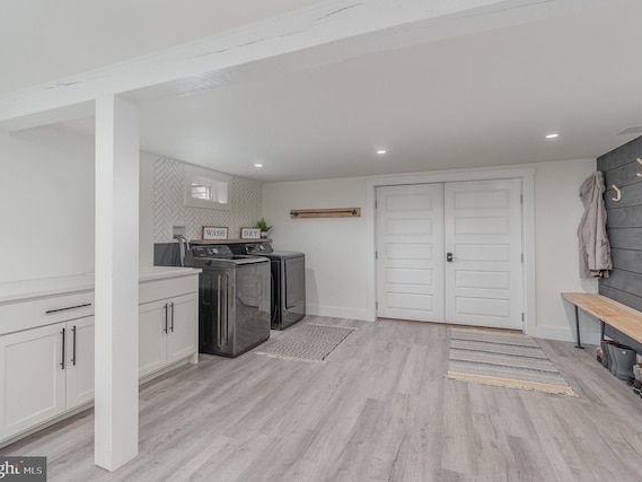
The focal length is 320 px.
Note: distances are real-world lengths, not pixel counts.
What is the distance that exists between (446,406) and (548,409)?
720mm

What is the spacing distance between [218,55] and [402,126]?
1604mm

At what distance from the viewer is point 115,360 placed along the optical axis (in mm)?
1650

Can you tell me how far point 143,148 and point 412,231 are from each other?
343 cm

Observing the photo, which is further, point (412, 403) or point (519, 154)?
point (519, 154)

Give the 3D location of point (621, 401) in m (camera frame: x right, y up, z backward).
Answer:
(2.24, -1.20, -2.34)

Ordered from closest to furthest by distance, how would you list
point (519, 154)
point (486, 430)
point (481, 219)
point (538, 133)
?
point (486, 430), point (538, 133), point (519, 154), point (481, 219)

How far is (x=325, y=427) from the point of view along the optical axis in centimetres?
208

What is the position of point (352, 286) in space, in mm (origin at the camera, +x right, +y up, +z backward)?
(481, -678, -4816)

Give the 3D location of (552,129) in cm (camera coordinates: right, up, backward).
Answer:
(192, 93, -262)

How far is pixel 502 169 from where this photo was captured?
13.1ft

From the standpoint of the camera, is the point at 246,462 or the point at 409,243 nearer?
the point at 246,462

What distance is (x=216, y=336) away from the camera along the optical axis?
335 centimetres

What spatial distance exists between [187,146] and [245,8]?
2.13 meters

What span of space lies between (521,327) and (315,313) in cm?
284

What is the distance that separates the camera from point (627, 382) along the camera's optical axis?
104 inches

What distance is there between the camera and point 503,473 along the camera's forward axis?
5.37 feet

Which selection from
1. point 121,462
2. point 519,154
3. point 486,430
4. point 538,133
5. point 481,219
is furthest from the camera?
point 481,219

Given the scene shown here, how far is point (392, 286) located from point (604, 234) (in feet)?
8.20

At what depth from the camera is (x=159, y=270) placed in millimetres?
3013

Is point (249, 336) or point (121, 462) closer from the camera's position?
point (121, 462)

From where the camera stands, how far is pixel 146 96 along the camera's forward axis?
1718 millimetres

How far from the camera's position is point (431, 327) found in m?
4.30
